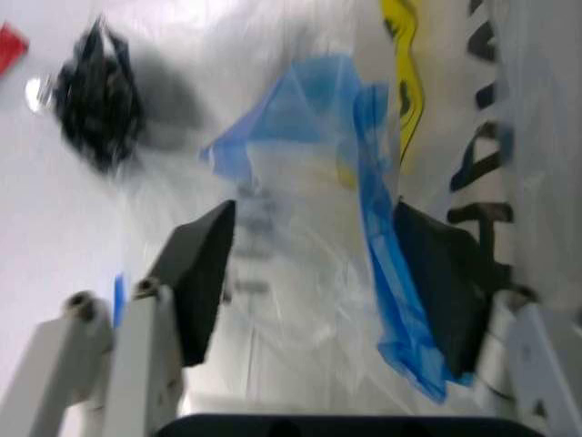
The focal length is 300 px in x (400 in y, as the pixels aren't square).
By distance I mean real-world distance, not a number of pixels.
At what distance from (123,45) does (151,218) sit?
0.360ft

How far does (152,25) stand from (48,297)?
19.3 cm

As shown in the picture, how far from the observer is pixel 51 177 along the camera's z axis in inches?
9.25

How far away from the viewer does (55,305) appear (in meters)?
0.226

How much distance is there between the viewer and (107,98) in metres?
0.228

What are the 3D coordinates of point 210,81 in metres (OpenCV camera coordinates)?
(-0.068, -0.091, 0.259)

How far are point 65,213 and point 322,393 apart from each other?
0.746 feet

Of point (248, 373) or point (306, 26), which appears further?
point (306, 26)

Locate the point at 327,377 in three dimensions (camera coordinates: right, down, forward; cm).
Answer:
(3.0, 8.8, 21.9)

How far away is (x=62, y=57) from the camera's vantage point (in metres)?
0.246

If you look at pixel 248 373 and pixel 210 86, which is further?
pixel 210 86

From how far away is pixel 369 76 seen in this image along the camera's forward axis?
0.284 meters

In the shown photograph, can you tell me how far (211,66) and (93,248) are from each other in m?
0.152

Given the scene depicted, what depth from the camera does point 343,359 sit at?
22.6cm

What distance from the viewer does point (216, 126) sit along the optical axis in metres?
0.255

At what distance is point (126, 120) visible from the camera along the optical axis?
0.742 ft
